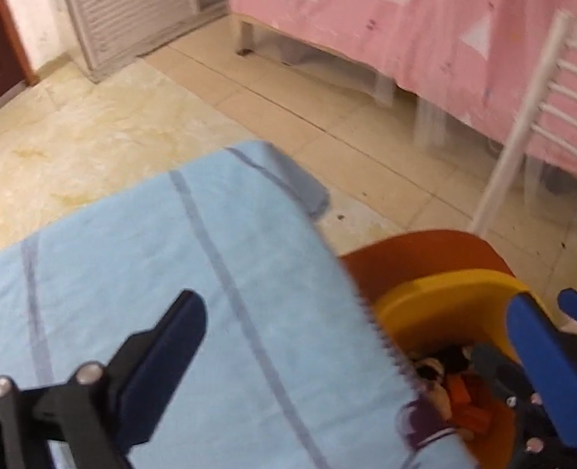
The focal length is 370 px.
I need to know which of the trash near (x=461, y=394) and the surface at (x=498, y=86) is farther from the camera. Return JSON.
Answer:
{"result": "surface at (x=498, y=86)"}
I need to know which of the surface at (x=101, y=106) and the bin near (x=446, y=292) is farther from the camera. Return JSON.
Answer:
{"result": "surface at (x=101, y=106)"}
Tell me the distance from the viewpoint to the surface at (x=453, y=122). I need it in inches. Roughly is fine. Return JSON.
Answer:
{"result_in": 47}
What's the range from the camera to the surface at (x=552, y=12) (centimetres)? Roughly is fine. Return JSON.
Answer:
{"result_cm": 74}
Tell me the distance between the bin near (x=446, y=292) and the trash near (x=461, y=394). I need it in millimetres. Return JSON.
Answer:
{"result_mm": 178}
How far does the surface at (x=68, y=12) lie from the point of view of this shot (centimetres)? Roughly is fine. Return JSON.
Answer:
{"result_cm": 143}
